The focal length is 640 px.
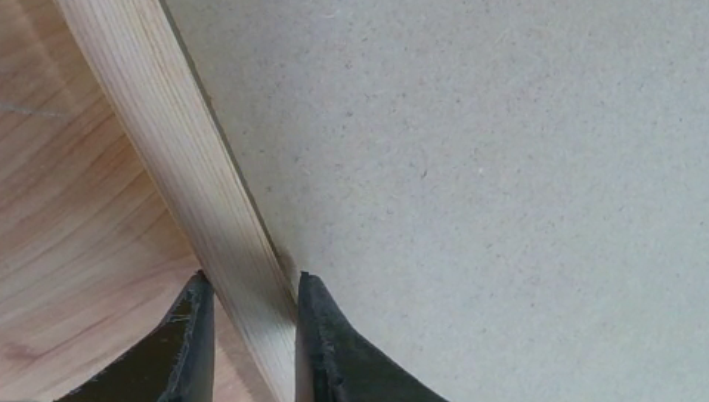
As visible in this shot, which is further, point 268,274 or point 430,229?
point 430,229

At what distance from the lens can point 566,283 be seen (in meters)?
0.201

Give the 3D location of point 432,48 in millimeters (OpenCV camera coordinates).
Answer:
(16, -33, 143)

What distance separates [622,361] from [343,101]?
15.5cm

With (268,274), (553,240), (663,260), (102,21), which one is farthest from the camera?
(663,260)

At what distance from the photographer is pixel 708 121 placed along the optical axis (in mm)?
190

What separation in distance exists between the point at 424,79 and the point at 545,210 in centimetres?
5.9

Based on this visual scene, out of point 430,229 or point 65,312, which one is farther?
point 430,229

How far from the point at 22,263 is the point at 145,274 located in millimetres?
28

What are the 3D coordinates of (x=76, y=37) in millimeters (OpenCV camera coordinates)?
(-50, -29, 109)

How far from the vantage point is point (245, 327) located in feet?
0.505

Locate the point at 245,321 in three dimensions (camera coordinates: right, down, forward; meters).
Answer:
(-0.027, 0.029, 0.153)

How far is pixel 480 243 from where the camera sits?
0.178 m

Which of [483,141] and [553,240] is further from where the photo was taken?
[553,240]

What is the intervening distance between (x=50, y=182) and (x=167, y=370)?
2.42 inches

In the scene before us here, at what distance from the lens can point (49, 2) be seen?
0.362 feet

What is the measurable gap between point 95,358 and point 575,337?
0.151 meters

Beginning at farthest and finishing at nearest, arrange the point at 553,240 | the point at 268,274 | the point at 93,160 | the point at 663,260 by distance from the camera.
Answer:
the point at 663,260
the point at 553,240
the point at 268,274
the point at 93,160

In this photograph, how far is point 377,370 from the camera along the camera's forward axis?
0.298 feet

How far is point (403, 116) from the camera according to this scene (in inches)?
5.87

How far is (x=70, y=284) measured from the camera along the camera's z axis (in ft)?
0.459

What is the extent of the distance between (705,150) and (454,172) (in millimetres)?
82

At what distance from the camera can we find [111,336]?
0.498 feet
